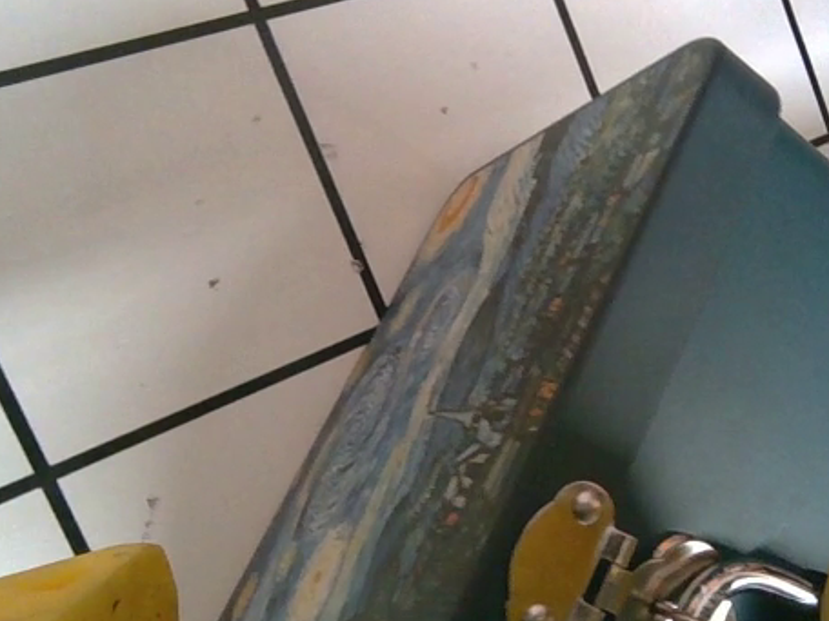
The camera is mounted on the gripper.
For a straight-on approach to the box at (766,300), shift the end effector 0.04m to the right and 0.02m up.
Only counting the approach direction, the box at (766,300) is forward of the fingertip plane by 0.03m.
